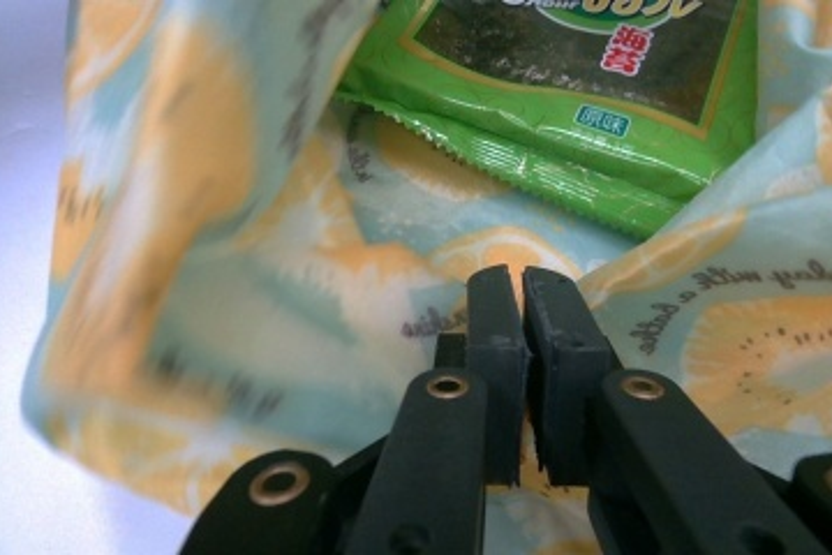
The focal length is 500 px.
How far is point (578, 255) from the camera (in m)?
0.125
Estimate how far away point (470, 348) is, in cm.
7.4
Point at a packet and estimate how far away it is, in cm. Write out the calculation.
Location: (588, 98)
Edges: (396, 119), (752, 119)
Span in the image = 752 - 396 = 356 px
Actual span ≈ 9.0 cm
Distance = focal length × actual span / span in the image = 500 × 9.0 / 356 = 12.6 cm
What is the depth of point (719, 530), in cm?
4.8
